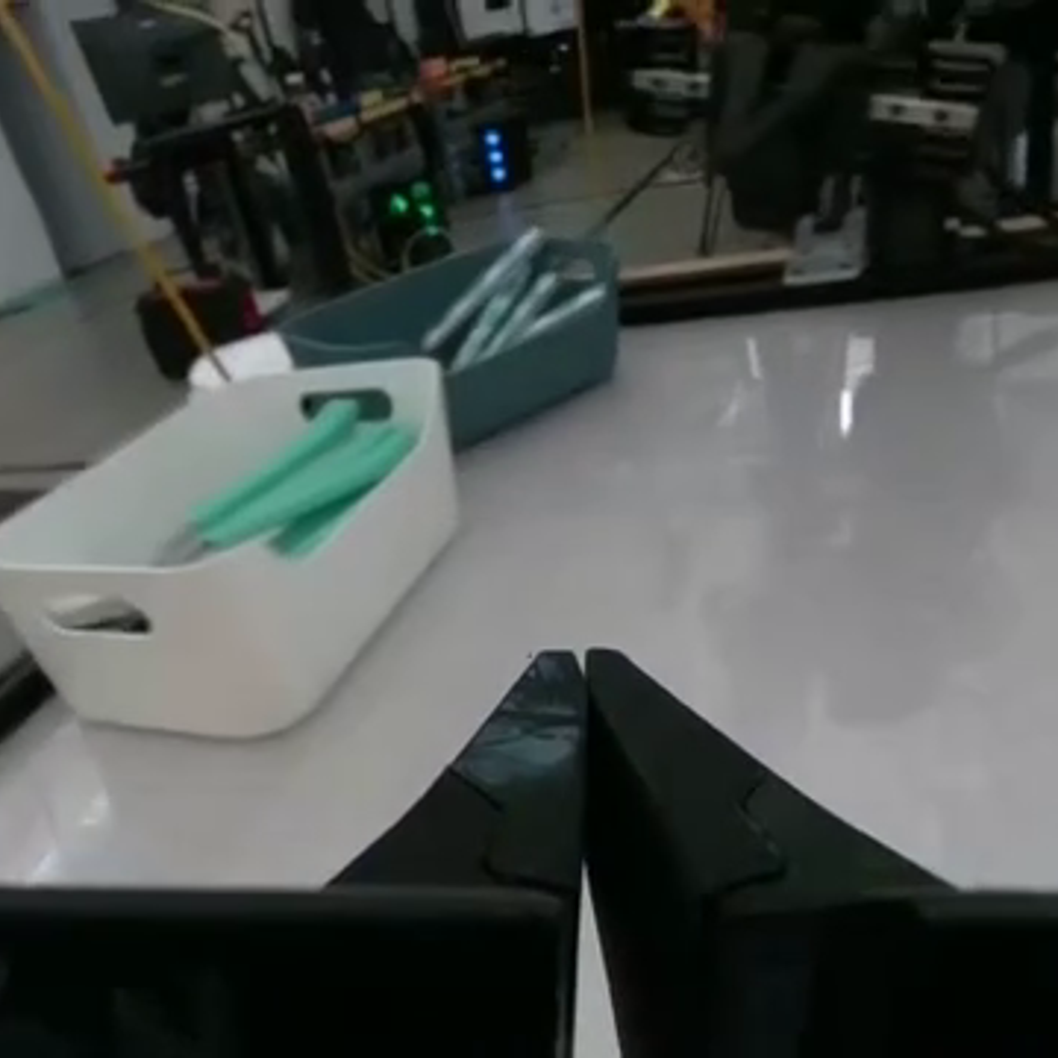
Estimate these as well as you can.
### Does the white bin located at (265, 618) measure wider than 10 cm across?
yep

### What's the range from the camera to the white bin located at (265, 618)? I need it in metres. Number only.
0.344

